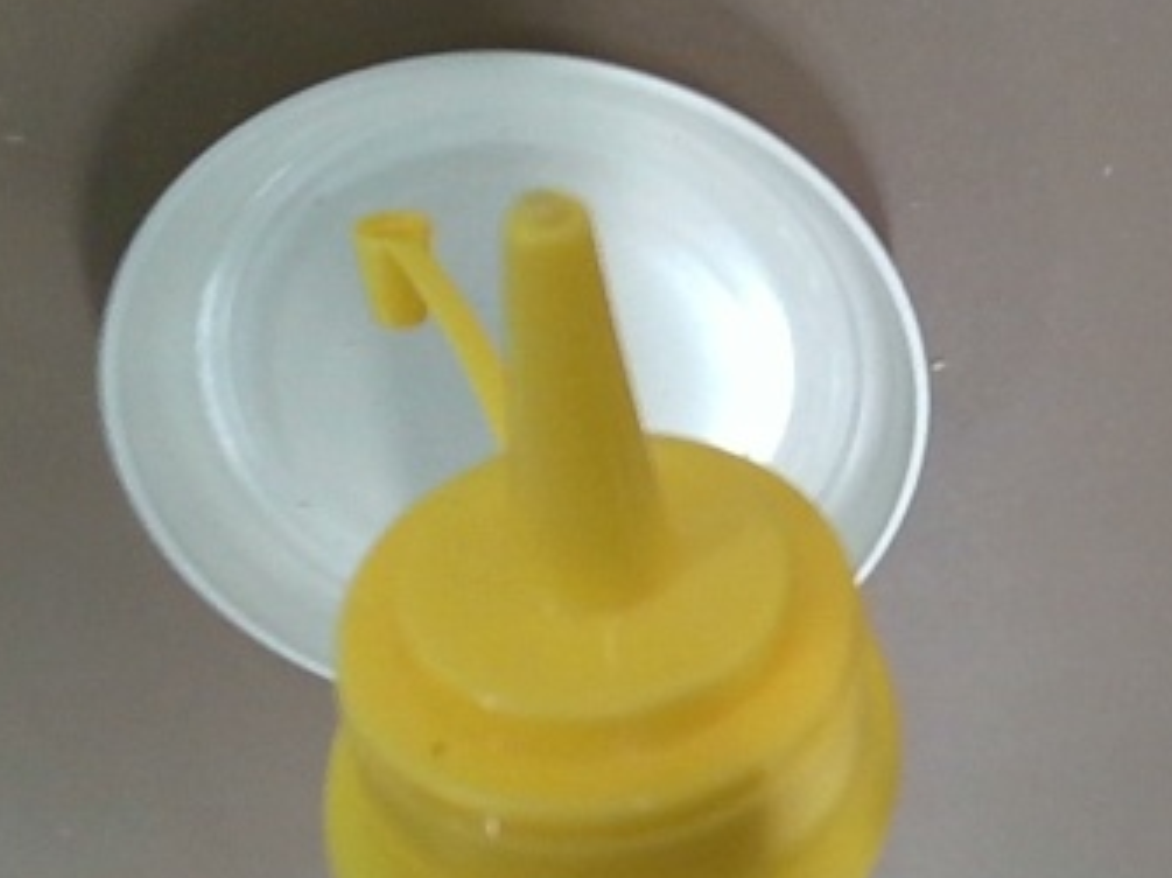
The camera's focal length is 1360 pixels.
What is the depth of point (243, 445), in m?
0.344
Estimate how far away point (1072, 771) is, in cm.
47.1
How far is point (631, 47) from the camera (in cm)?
29.8
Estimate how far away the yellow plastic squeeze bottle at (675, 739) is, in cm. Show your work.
Physical size ≈ 4.2 cm
Endpoints: (342, 721), (897, 751)
Size in pixels = √((897 - 342)² + (751 - 721)²) = 556 px
Depth = focal length × physical size / size in pixels = 1360 × 4.2 / 556 = 10.3 cm
